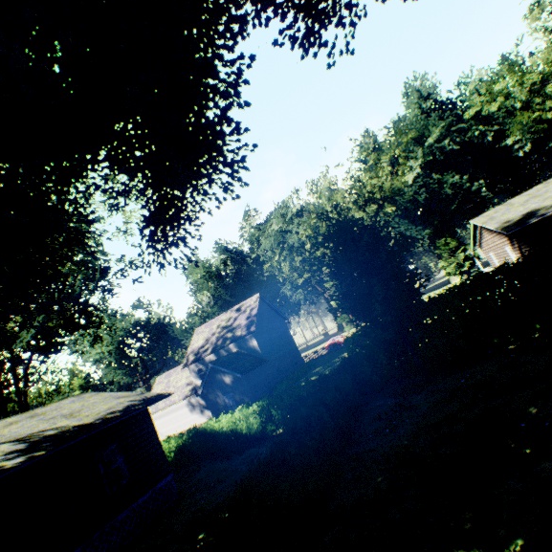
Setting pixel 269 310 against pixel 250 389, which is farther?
pixel 269 310

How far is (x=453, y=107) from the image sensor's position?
191 ft

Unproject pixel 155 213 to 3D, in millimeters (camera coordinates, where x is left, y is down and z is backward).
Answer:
(5519, -2824, -14058)

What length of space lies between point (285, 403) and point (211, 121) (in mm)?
14152

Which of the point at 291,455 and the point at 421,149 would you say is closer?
the point at 291,455

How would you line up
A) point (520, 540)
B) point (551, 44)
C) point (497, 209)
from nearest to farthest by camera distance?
point (520, 540), point (497, 209), point (551, 44)

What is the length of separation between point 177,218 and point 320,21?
988 centimetres

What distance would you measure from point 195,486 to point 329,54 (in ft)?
62.2

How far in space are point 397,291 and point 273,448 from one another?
764cm

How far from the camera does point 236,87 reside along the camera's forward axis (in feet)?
43.1

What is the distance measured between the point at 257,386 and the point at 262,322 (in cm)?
904

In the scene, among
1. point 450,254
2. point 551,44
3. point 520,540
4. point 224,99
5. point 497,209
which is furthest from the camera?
point 450,254

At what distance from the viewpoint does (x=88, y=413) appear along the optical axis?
1339 centimetres

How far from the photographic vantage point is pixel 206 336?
39.7m

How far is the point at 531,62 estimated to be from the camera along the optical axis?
33.3 metres

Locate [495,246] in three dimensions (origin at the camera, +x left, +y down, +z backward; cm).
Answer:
(-1830, -243, -2580)

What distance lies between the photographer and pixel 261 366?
105 feet

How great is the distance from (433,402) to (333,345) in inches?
1373

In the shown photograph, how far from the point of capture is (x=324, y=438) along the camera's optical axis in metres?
9.55

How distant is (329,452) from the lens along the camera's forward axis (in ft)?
30.9

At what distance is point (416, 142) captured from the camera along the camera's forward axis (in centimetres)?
6003

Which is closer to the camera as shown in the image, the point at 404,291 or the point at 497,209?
the point at 404,291

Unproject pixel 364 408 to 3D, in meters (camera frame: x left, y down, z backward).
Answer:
(-4.12, 6.18, -14.04)
